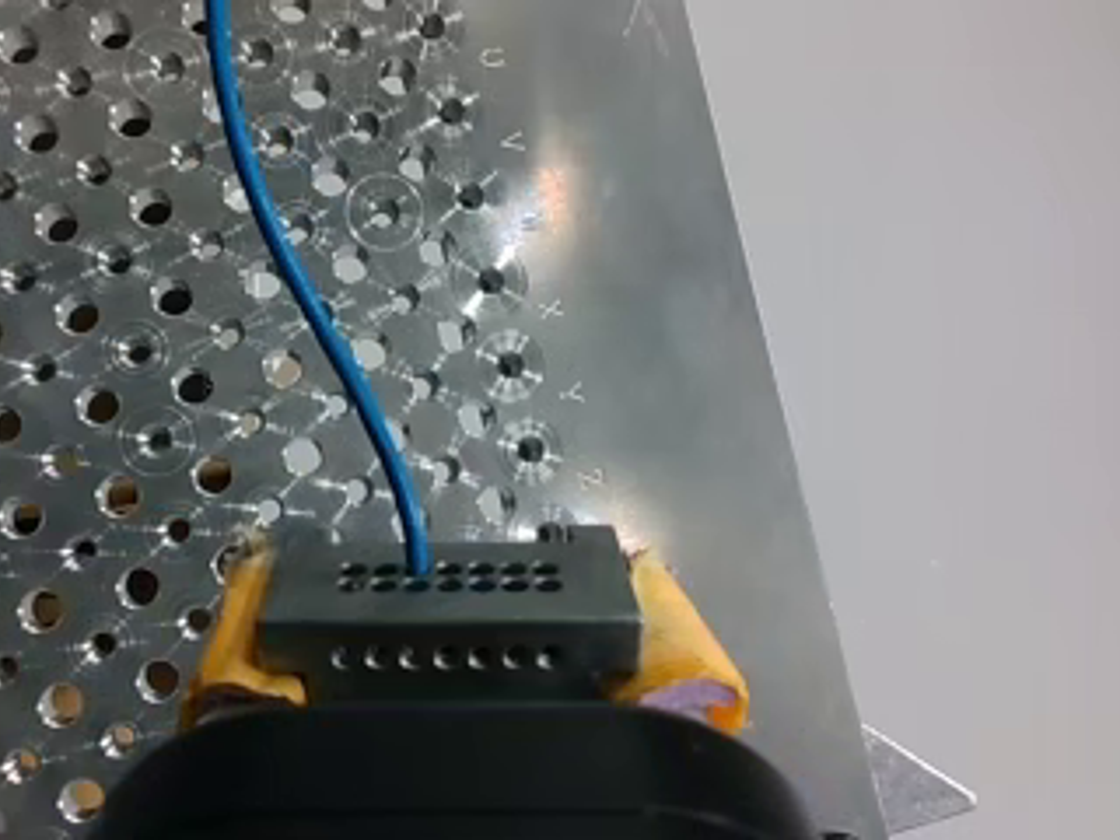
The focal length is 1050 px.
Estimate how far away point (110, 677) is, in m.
0.222
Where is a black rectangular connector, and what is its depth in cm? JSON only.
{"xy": [512, 628], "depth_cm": 10.7}
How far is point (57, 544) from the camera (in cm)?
22.3
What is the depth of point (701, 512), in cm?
24.4
